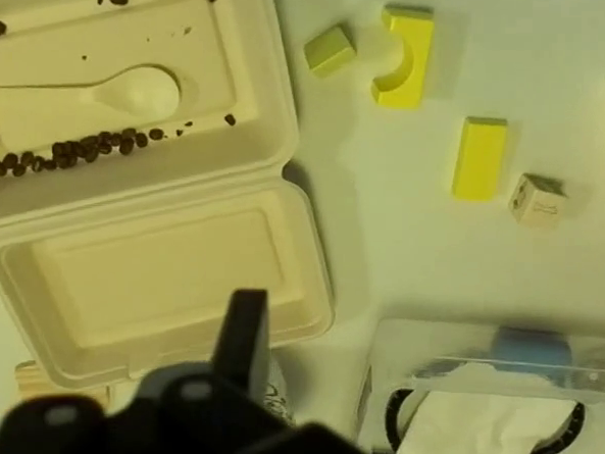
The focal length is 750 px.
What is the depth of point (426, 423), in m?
0.67
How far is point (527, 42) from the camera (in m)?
0.53
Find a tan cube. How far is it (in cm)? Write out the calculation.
Pixel: (540, 193)
Edges: (512, 196), (564, 207)
Size in pixels = sqrt((564 - 512)^2 + (207 - 196)^2) = 53 px
Actual size ≈ 3.9 cm
Depth = focal length * actual size / size in pixels = 750 * 3.9 / 53 = 55.2 cm
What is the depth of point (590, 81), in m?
0.55
